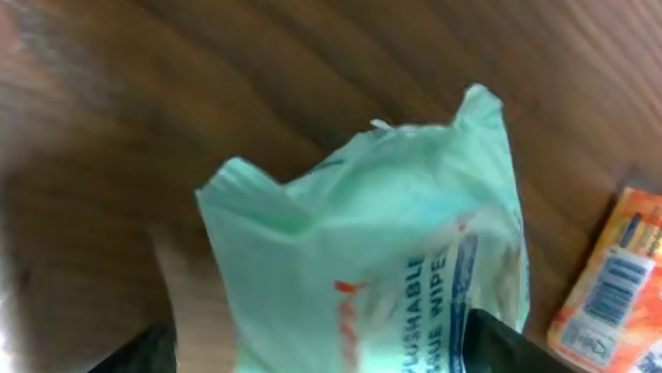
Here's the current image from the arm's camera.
Operator: State the distance between the gripper fingertips and the orange packet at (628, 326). Answer in cm.
Robot: 13.7
